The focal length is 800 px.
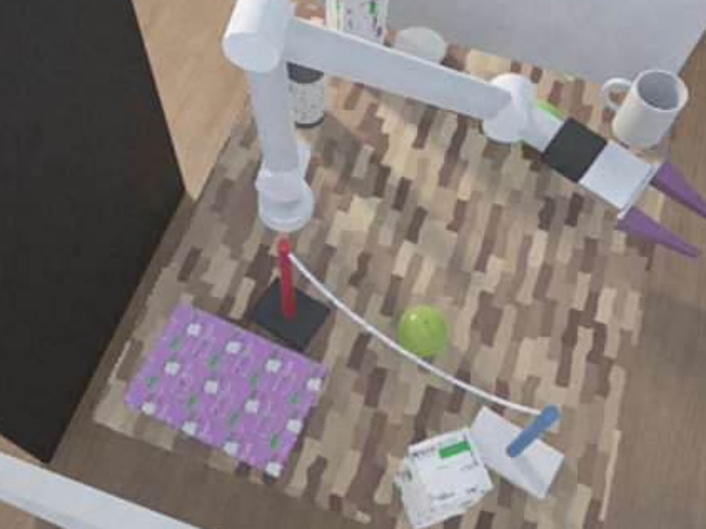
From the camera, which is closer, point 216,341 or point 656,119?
point 216,341

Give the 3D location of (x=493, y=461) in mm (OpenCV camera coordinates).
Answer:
(174, 245, 1008)

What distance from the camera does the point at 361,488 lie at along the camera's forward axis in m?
1.002

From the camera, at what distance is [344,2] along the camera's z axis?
1134 millimetres

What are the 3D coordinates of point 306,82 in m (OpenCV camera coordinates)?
(-0.066, -0.258, 1.119)

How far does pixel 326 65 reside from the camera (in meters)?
0.859

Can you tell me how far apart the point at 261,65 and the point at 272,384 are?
1.381ft

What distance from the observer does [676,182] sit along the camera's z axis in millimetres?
1001

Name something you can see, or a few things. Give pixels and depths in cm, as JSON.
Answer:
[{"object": "mug", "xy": [641, 119], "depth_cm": 117.5}, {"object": "book", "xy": [227, 387], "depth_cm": 103.0}]

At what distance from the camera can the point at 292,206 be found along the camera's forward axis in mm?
1115

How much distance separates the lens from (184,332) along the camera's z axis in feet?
3.474

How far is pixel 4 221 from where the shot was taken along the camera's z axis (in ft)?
4.282

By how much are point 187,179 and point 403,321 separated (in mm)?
1264

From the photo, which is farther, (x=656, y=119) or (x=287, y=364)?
(x=656, y=119)

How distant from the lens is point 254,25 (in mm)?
781

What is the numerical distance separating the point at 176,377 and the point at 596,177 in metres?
0.595

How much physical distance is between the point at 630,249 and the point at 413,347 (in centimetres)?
36.6
